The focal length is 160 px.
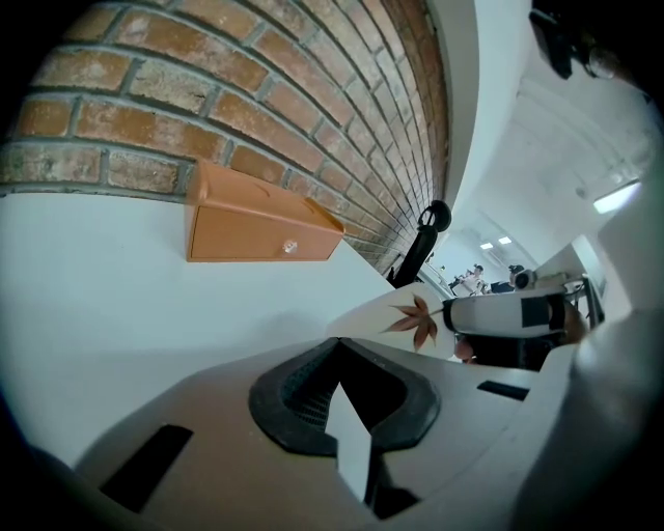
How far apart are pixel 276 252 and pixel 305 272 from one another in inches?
2.35

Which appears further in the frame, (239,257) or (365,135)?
(365,135)

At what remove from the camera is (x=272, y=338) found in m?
0.131

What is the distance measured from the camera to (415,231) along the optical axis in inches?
56.49

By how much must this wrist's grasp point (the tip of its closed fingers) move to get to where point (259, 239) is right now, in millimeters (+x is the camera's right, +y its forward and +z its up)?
(-98, 66, 83)

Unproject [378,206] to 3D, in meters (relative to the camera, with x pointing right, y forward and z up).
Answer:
(0.178, 0.612, 0.235)

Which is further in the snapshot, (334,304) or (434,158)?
(434,158)

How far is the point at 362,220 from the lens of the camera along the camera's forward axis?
1.981 ft

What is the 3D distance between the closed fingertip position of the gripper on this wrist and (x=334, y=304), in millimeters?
118

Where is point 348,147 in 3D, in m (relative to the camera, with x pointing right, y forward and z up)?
(0.032, 0.322, 0.276)

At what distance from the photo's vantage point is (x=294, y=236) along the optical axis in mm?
214

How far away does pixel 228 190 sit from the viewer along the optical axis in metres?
0.149

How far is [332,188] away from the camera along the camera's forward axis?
38.7cm

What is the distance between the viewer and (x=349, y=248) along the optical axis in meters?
0.506

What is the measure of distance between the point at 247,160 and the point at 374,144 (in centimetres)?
32.8

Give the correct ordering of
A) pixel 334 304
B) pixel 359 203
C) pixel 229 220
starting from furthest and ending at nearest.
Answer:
pixel 359 203, pixel 334 304, pixel 229 220

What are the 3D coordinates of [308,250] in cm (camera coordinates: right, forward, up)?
(-4.4, 25.8, 2.2)

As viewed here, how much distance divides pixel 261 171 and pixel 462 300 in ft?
1.076

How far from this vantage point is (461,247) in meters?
2.524

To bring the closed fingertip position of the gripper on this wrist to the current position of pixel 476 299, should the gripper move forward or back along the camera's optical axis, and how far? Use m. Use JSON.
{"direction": "back", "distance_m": 0.032}

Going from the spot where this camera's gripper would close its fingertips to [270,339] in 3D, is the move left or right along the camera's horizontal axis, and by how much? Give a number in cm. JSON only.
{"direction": "left", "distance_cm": 6.7}

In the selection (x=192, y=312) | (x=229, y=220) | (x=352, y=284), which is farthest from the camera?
(x=352, y=284)

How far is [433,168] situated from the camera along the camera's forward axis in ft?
2.320

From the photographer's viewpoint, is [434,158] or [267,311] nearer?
[267,311]

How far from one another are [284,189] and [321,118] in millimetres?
157

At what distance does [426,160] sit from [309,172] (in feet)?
2.093

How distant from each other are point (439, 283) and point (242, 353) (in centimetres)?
188.6
